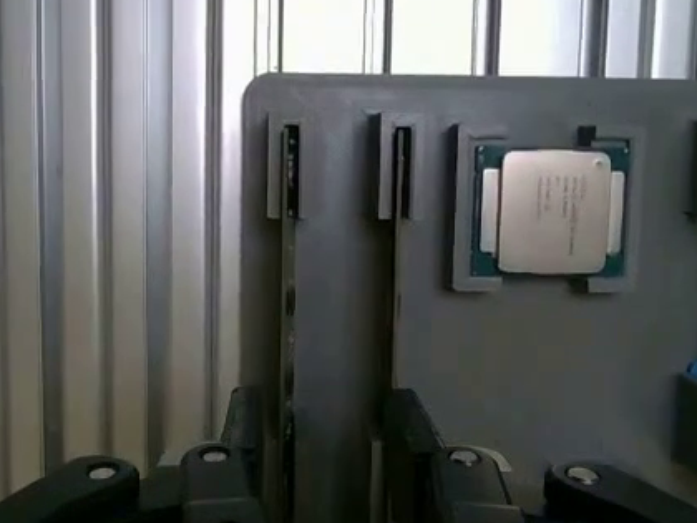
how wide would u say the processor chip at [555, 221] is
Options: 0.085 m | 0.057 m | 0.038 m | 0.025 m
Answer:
0.038 m
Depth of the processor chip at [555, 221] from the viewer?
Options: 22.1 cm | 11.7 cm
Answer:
22.1 cm
